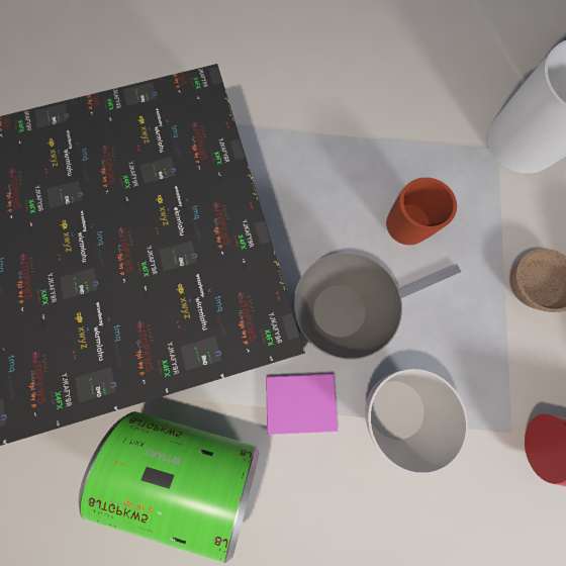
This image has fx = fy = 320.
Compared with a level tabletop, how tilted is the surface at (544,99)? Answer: 89 degrees.
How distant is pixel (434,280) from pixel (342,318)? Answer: 97 millimeters.
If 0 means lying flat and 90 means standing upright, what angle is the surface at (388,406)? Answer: 0 degrees.
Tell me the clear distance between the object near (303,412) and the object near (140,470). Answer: 15 millimeters.
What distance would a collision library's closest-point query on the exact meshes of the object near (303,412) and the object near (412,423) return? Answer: 25 millimeters.
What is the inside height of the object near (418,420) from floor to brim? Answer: 47 millimeters.
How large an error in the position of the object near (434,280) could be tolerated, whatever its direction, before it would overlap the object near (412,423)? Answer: 67 millimeters.
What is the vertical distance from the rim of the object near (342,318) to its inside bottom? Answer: 42 millimeters.
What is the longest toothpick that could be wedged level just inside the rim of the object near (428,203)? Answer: 43 millimeters.
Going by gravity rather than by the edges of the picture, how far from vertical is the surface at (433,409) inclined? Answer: 18 degrees.
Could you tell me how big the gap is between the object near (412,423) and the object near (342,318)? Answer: 19 millimeters.
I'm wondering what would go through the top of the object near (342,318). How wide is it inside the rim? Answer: 86 millimeters.
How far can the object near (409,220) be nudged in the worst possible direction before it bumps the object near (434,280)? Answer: 33 millimeters.
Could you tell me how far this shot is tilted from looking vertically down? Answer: 13 degrees.
